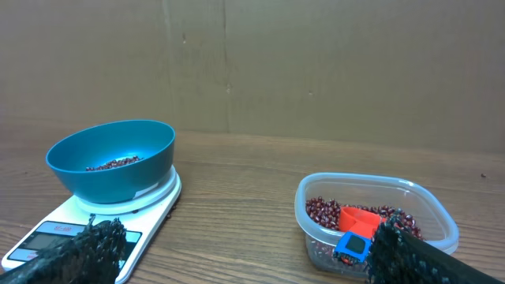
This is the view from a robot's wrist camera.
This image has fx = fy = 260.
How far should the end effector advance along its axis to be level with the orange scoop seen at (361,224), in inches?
5.2 inches.
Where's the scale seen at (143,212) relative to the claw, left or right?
It's left for the scale seen at (143,212).
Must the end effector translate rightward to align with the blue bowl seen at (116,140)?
nope
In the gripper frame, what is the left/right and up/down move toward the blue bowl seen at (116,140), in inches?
Shift 9.1 inches left and 4.3 inches down.
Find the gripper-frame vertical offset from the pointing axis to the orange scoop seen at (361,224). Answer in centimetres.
Shift 11.5 centimetres down.
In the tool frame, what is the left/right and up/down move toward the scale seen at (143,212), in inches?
Move 5.8 inches left and 6.4 inches down.
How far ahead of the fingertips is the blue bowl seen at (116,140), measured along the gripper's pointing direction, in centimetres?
Roughly 32.4 centimetres ahead of the tips.
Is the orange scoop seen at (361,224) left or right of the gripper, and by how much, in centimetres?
Roughly 11.3 centimetres right.
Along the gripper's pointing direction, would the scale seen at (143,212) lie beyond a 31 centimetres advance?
nope
